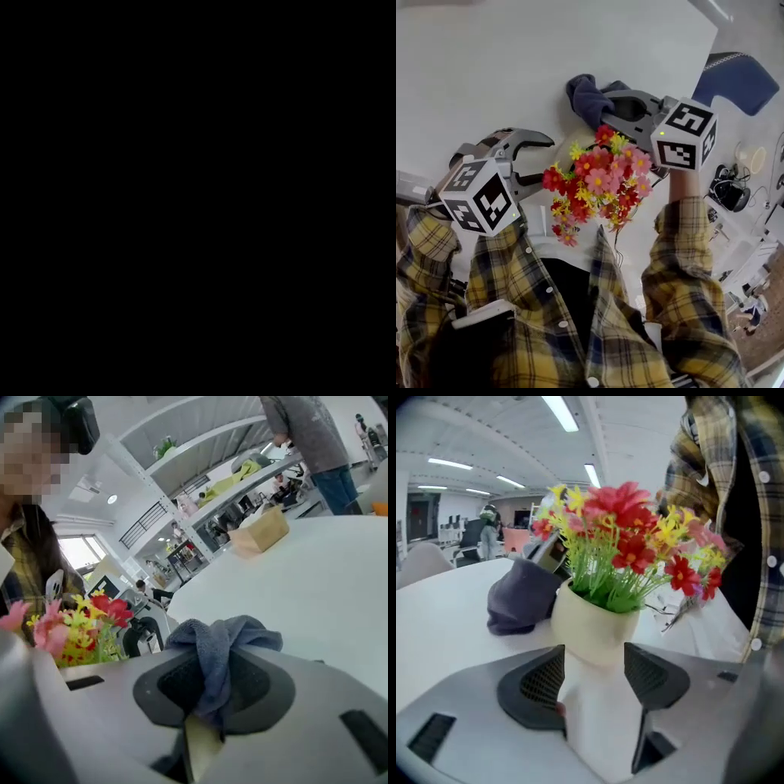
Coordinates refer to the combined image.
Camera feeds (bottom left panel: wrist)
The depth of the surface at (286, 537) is 10.2 inches.
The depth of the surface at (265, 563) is 9.9 inches.
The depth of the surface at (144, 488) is 207.5 inches.
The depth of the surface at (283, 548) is 9.3 inches.
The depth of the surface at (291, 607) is 5.3 inches.
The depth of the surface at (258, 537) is 11.2 inches.
